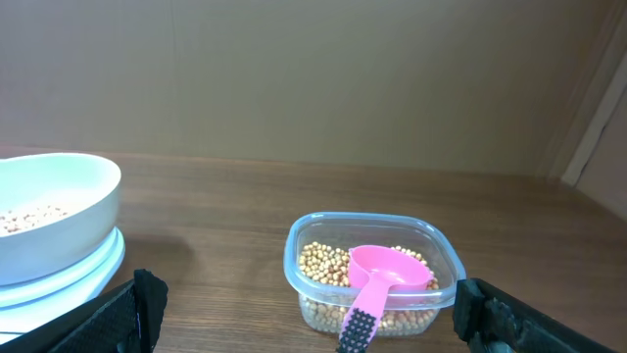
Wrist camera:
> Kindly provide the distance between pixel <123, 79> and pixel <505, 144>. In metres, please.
approx 0.736 metres
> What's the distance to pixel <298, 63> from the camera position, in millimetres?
Approximately 560 millimetres.
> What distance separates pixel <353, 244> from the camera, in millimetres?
Pixel <353, 244> sits about 352 millimetres away.
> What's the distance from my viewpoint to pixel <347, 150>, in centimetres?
Somewhere near 63.1 centimetres.
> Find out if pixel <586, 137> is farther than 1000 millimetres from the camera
no
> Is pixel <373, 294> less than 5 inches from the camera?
no
